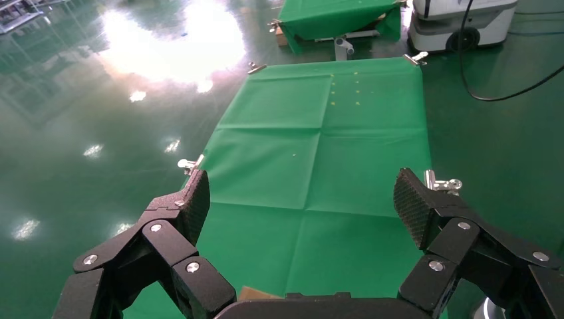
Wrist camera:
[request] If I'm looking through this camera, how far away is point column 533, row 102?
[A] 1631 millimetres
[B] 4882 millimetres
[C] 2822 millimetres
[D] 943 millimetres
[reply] A
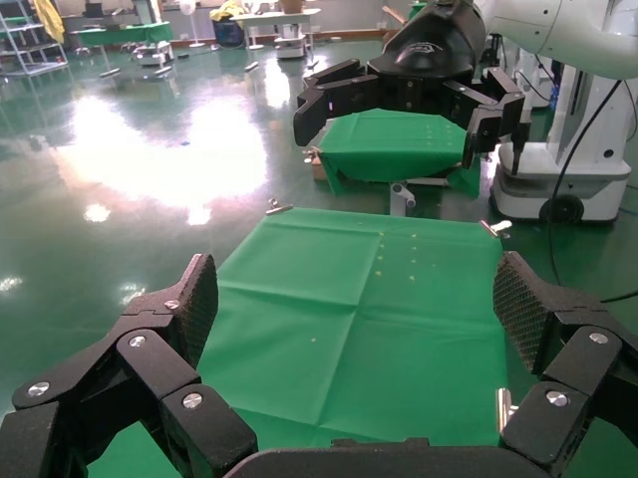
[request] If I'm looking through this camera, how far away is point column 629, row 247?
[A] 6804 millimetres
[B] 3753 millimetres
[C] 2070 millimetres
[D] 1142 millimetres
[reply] C
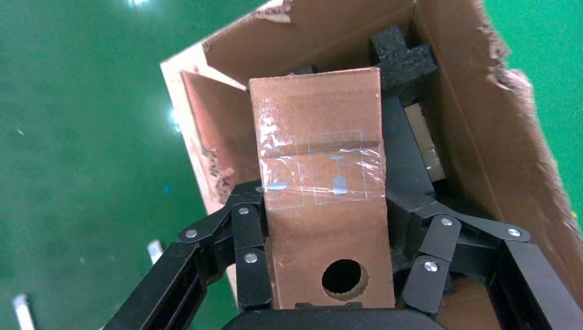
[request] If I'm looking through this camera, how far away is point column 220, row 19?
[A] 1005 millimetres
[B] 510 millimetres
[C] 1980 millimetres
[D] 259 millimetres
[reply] B
